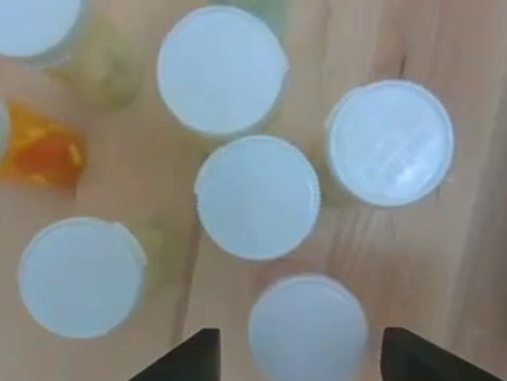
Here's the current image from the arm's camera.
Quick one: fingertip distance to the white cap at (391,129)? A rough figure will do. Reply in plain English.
The distance separating the white cap at (391,129) from the fingertips is 0.05 metres.
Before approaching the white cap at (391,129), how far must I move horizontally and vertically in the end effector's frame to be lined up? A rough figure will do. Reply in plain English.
To center the white cap at (391,129) on the tool axis, the gripper moves 0.02 metres to the right and 0.05 metres up.
